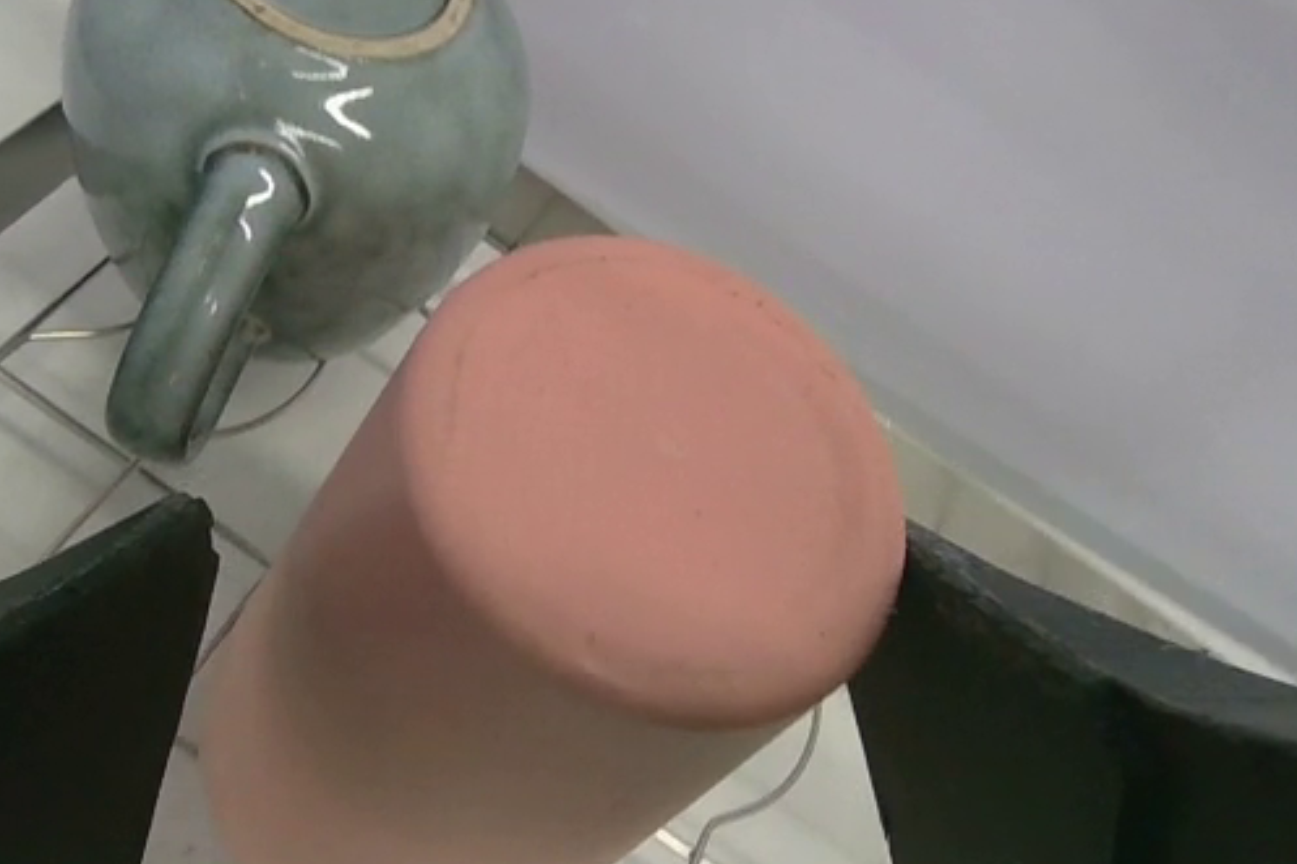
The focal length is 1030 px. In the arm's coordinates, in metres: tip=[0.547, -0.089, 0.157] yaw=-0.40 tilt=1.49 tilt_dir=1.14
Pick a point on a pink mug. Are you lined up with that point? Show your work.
Pink mug: pixel (601, 544)
Going straight down, the gripper lands at: (523, 515)
Gap right in the picture ≈ -0.009 m (as if seen from straight overhead; perspective puts the point's pixel right of the landing spot)
Gap up in the picture ≈ -0.025 m
Picture right, in the arm's axes = (cos(yaw), sin(yaw)) = (cos(-0.40), sin(-0.40)) = (0.921, -0.389)
Picture up, in the arm's axes = (-sin(yaw), cos(yaw)) = (0.389, 0.921)
Move = gap right × picture right + gap up × picture up = -0.009 × (0.921, -0.389) + (-0.025) × (0.389, 0.921) = (-0.018, -0.020) m
New position = tip + move = (0.547, -0.089) + (-0.018, -0.020) = (0.529, -0.109) m
Length of the move = √((-0.018)² + (-0.020)²) = 0.027 m
Lined up (within 0.02 m)? 0.027 ≥ 0.02, so no
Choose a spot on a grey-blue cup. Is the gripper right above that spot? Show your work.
Grey-blue cup: pixel (298, 69)
Going straight down, the gripper lands at: (523, 515)
Gap right in the picture ≈ -0.045 m
Gap up in the picture ≈ 0.075 m
Picture right, in the arm's axes = (cos(yaw), sin(yaw)) = (cos(-0.40), sin(-0.40)) = (0.921, -0.389)
Picture up, in the arm's axes = (-sin(yaw), cos(yaw)) = (0.389, 0.921)
Move = gap right × picture right + gap up × picture up = -0.045 × (0.921, -0.389) + 0.075 × (0.389, 0.921) = (-0.012, 0.087) m
New position = tip + move = (0.547, -0.089) + (-0.012, 0.087) = (0.535, -0.002) m
Length of the move = √((-0.012)² + 0.087²) = 0.088 m
Lined up (within 0.02 m)? 0.088 ≥ 0.02, so no
